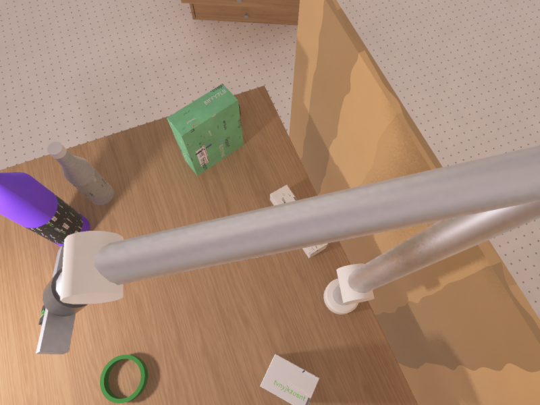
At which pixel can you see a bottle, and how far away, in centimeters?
[82,175], 83.5 centimeters

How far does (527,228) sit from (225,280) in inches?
65.53

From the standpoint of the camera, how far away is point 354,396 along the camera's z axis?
0.801 meters

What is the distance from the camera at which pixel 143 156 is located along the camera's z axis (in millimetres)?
1020

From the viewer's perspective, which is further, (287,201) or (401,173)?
(287,201)

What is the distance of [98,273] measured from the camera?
376 mm

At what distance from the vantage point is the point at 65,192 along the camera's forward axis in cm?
98.1

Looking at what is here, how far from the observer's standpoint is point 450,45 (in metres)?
2.300

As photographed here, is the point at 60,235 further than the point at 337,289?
Yes

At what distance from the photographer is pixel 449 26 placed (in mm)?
2358

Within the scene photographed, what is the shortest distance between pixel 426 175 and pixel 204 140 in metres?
0.645

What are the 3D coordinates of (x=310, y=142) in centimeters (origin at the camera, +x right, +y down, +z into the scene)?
(12.9, -18.8, 120.9)

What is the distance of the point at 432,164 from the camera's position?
631 mm

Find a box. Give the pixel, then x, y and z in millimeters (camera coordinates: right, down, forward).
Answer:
(289, 381), at (34, 309, 661)

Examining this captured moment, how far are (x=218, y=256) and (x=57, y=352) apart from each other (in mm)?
271

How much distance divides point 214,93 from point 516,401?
0.810 meters

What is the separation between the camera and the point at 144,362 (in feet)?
2.705

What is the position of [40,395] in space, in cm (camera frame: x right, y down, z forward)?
(-48.0, 40.5, 80.3)

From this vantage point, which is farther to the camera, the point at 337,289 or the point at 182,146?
the point at 182,146
